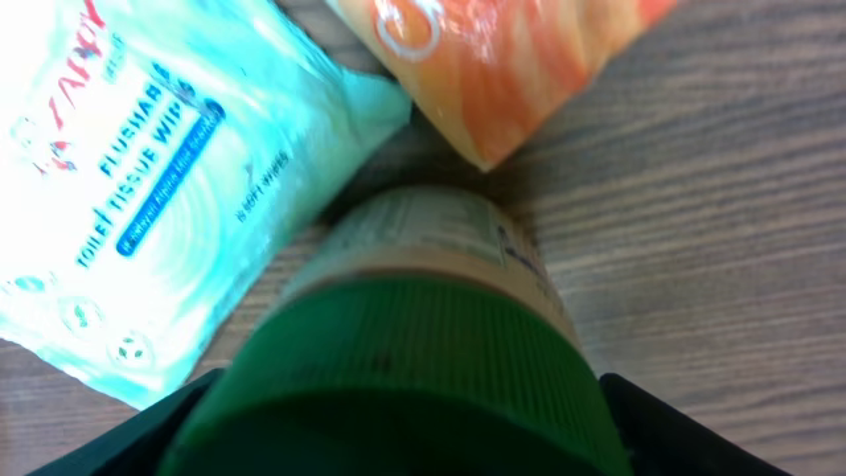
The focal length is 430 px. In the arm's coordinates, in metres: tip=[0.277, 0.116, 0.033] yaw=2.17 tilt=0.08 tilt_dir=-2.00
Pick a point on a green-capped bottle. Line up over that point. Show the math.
Green-capped bottle: at (398, 385)
Where the gripper would land: (425, 299)
Offset right in the image ≈ -0.001 m
Offset up in the image ≈ 0.029 m (measured in the arm's xy plane; from this camera angle, the point appears below the landing spot)
Image right, in the arm's axes = (cos(yaw), sin(yaw)) = (cos(2.17), sin(2.17)) = (-0.564, 0.826)
Image up, in the arm's axes = (-sin(yaw), cos(yaw)) = (-0.826, -0.564)
Move = offset right × image right + offset up × image up = -0.001 × (-0.564, 0.826) + 0.029 × (-0.826, -0.564) = (-0.023, -0.017) m
New position = tip + move = (0.277, 0.116) + (-0.023, -0.017) = (0.254, 0.099) m
Distance to move = √((-0.023)² + (-0.017)²) = 0.029 m
Lined up before the move (within 0.02 m)? 0.029 ≥ 0.02, so no
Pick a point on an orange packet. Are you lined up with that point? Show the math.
Orange packet: at (502, 54)
Where the gripper would land: (425, 299)
Offset right in the image ≈ 0.015 m
Offset up in the image ≈ 0.071 m
Image right, in the arm's axes = (cos(yaw), sin(yaw)) = (cos(2.17), sin(2.17)) = (-0.564, 0.826)
Image up, in the arm's axes = (-sin(yaw), cos(yaw)) = (-0.826, -0.564)
Move = offset right × image right + offset up × image up = 0.015 × (-0.564, 0.826) + 0.071 × (-0.826, -0.564) = (-0.067, -0.028) m
New position = tip + move = (0.277, 0.116) + (-0.067, -0.028) = (0.210, 0.088) m
Distance to move = √((-0.067)² + (-0.028)²) = 0.073 m
Lined up (within 0.02 m)? 0.073 ≥ 0.02, so no
